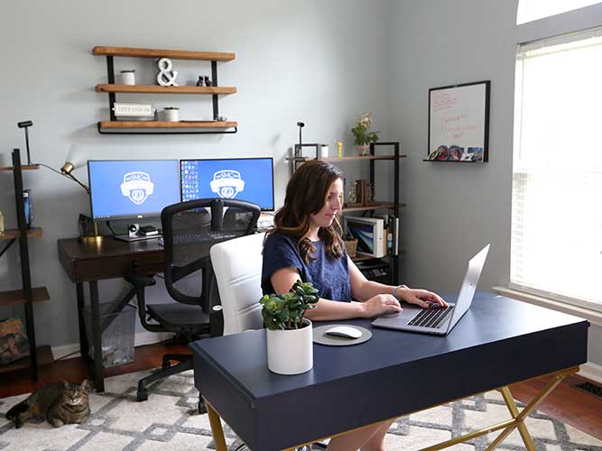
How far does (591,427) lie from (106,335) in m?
2.53

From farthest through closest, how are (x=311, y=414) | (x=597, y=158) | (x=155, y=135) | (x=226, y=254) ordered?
1. (x=155, y=135)
2. (x=597, y=158)
3. (x=226, y=254)
4. (x=311, y=414)

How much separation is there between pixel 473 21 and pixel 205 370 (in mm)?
3042

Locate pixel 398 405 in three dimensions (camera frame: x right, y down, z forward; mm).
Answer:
(238, 441, 1458)

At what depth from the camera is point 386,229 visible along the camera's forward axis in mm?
4174

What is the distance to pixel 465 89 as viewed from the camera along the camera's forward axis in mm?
3768

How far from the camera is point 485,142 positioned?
363 centimetres

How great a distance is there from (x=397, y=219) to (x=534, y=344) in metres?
2.53

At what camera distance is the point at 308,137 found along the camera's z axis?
419cm

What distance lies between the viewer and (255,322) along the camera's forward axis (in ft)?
6.50

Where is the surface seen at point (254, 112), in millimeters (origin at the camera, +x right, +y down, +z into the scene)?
(-309, -759, 3982)

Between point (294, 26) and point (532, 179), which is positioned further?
point (294, 26)

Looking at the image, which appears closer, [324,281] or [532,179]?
[324,281]

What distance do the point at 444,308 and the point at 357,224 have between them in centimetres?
233

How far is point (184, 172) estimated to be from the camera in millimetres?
3593

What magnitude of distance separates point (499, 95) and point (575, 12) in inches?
24.7

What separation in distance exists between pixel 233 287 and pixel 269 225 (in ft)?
5.86

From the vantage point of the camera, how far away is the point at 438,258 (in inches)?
165

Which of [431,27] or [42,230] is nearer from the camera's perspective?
[42,230]

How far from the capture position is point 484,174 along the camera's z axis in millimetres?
3709

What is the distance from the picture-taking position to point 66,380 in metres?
3.25

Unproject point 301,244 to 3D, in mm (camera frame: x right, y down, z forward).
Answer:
(3, 65, 1979)

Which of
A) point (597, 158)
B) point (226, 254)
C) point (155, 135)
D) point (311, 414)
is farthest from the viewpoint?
point (155, 135)
